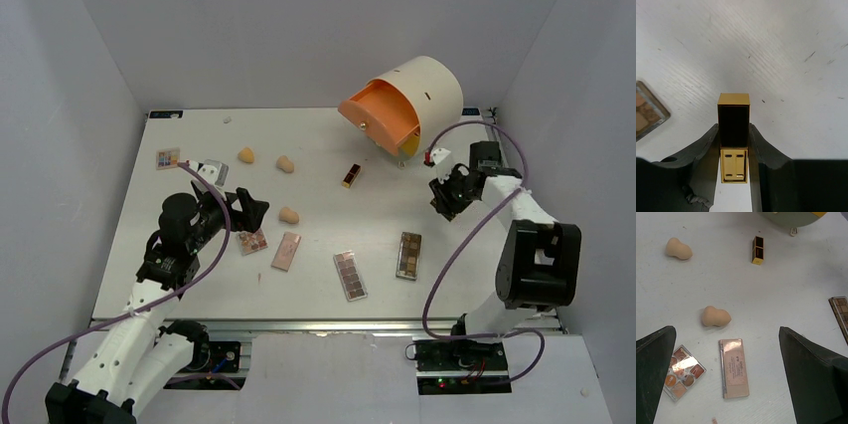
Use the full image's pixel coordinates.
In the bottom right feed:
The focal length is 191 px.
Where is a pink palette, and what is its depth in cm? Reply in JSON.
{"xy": [734, 367], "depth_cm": 35.1}
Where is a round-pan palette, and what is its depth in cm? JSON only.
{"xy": [683, 371], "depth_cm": 32.9}
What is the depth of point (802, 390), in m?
0.100
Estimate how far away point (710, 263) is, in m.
0.445
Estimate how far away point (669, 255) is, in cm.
42.4
